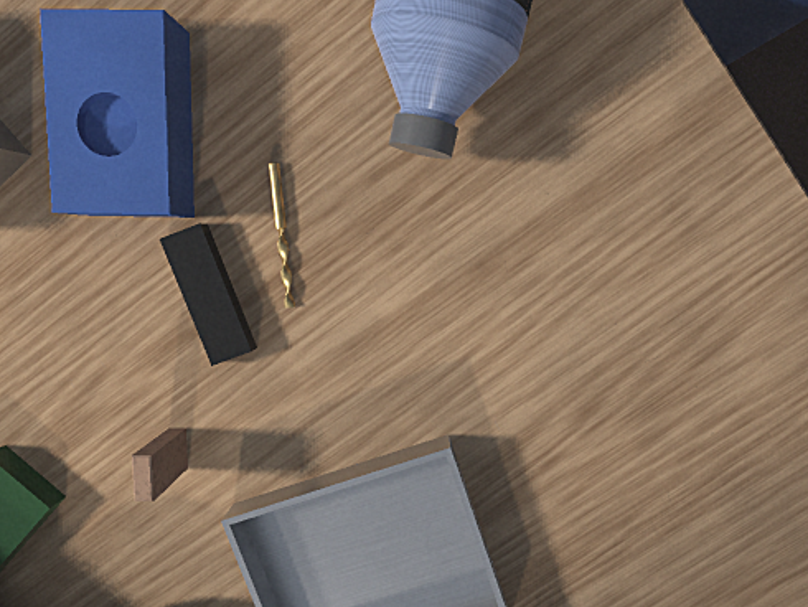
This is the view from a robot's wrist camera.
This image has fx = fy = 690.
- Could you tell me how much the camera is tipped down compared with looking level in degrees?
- roughly 85 degrees
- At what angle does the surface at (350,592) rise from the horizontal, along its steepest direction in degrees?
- roughly 0 degrees
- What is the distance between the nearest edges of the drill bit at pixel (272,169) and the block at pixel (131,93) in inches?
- roughly 1.6 in
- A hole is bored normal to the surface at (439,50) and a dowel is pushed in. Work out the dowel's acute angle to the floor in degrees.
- roughly 56 degrees
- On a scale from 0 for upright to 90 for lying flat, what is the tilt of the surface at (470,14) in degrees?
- roughly 75 degrees
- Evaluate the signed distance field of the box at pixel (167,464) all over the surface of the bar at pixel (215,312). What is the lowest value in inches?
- roughly 1.7 in
